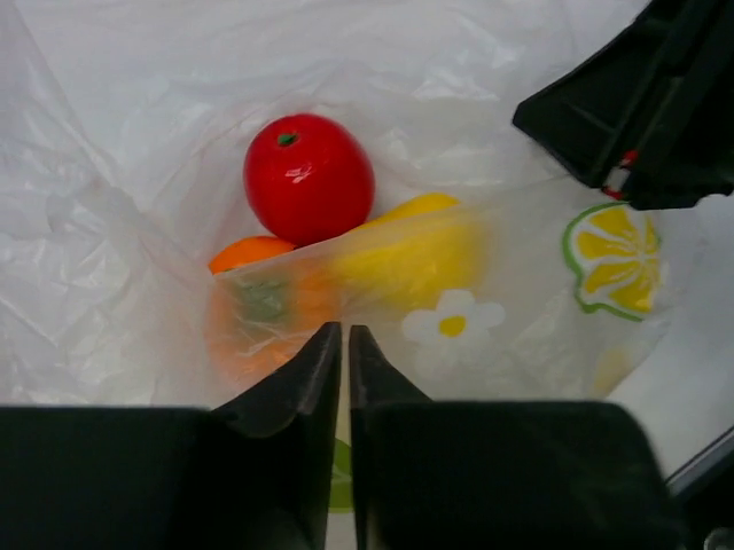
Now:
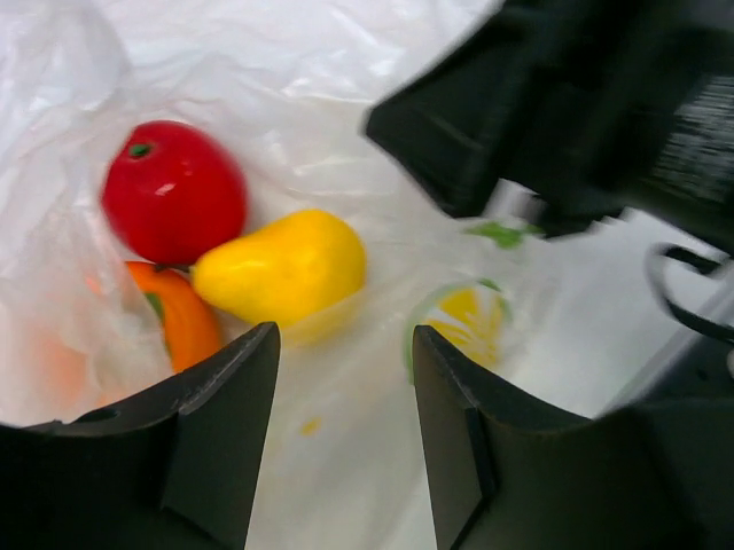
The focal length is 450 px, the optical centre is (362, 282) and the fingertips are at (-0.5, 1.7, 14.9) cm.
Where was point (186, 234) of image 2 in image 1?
[321, 217]
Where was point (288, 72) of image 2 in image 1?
[416, 75]
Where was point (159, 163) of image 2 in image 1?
[302, 150]
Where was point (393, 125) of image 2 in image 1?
[539, 116]
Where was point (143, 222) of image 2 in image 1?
[285, 205]
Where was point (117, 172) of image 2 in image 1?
[266, 158]
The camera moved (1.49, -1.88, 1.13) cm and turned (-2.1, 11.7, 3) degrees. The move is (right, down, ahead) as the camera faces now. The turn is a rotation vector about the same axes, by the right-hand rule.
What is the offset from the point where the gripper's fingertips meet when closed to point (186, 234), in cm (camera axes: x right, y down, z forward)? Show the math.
Match in image 1: (321, 217)
Lens distortion: small
Corrected for the turn = (321, 217) rotated by (2.1, -11.7, -3) degrees = (221, 202)
Parallax in x = 221 − 186 = 35 px
Pixels from centre = 221 − 362 = -141 px
Depth = (focal length × move right − pixels from centre × move ahead) / parallax = (450 × 1.49 − (-141) × 1.13) / 35 = (670.5 − (-159.33)) / 35 = 829.83 / 35 = 23.7 cm
Right of the camera = (x − centre x) × depth / focal length = (186 − 362) × 23.7 / 450 = -9.3 cm
Down from the camera = (y − centre y) × depth / focal length = (234 − 282) × 23.7 / 450 = -2.5 cm
From the fingertips = (right, down, depth) − fingertips = (-9.3, -2.5, 23.7) − (-0.5, 1.7, 14.9) = (-8.8, -4.2, 8.8) cm
Between the fingers? no
